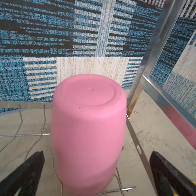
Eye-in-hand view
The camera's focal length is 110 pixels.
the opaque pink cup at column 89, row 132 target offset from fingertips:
Left: 0.004 meters / up: 0.035 meters / back: 0.007 meters.
